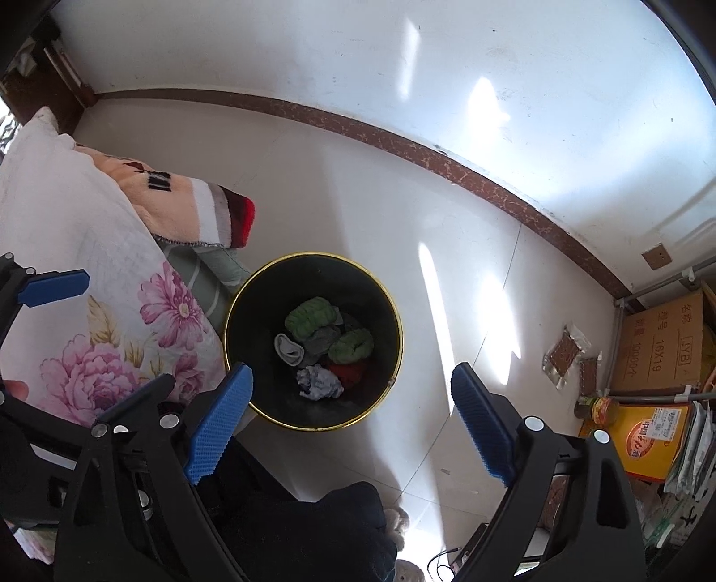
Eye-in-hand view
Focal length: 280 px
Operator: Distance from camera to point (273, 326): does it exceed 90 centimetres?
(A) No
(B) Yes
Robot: A
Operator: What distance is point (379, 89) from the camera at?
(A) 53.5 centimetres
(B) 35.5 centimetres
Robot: A
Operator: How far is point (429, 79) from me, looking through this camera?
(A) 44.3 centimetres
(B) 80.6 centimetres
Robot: A
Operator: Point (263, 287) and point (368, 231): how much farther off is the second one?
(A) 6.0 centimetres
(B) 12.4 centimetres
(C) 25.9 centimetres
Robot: C
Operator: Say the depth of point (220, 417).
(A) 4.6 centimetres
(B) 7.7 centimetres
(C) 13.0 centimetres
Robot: B
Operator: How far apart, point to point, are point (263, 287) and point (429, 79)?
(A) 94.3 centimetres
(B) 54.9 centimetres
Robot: B
